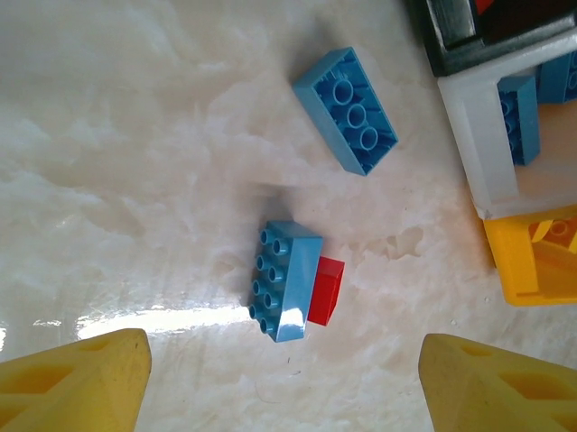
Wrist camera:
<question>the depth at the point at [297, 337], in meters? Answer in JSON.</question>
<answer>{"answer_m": 0.206}</answer>
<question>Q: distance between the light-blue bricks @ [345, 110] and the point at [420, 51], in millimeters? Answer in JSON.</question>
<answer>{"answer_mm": 86}</answer>
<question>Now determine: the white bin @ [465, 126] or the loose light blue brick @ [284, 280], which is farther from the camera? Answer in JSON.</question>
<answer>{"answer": "white bin"}</answer>
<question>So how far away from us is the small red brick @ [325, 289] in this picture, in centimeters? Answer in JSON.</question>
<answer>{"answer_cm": 20.5}</answer>
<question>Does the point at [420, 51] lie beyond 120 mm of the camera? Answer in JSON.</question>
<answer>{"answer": true}</answer>
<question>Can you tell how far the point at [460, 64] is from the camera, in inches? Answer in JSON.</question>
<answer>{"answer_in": 7.9}</answer>
